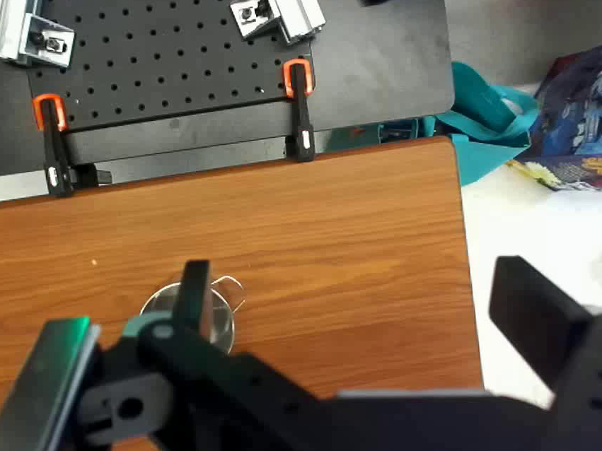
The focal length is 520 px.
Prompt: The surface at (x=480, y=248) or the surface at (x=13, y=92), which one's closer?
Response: the surface at (x=13, y=92)

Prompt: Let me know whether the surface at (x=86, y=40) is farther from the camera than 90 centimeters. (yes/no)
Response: no

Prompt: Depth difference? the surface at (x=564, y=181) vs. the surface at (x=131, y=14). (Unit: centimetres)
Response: 86.0 centimeters

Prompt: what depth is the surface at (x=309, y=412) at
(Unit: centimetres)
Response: 8.5 centimeters

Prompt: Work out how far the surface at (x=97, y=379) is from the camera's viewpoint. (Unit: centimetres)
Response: 10.3 centimeters

